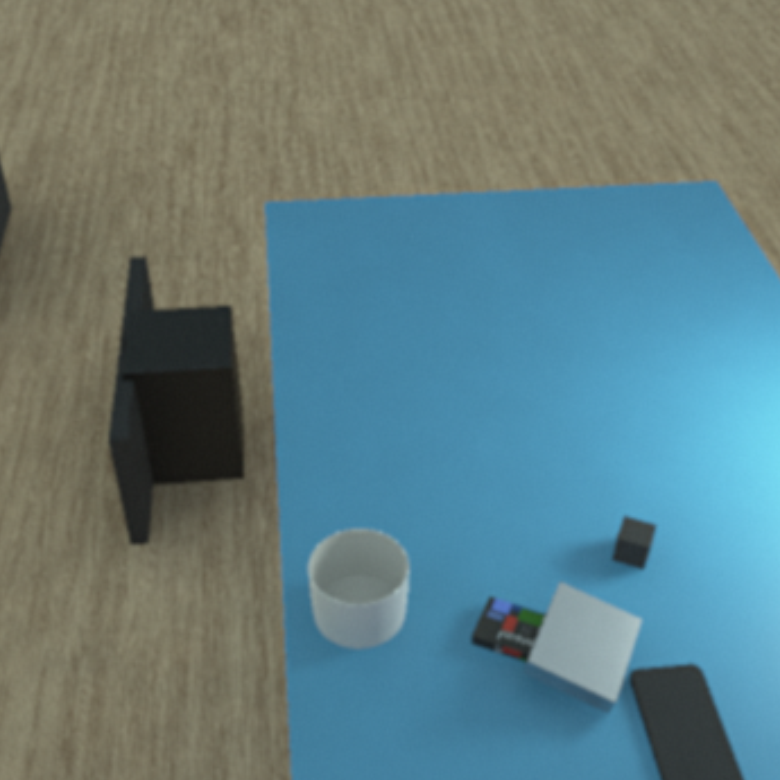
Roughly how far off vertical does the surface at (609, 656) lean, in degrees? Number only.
79
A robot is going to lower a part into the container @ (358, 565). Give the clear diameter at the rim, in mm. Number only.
98
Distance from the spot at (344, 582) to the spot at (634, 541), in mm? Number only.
312
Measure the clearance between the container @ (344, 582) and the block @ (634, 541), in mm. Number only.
234
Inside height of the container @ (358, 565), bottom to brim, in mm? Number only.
69
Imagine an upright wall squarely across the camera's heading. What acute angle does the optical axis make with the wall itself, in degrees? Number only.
50
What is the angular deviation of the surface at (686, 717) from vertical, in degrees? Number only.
90
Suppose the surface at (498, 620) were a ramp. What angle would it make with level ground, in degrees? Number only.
0
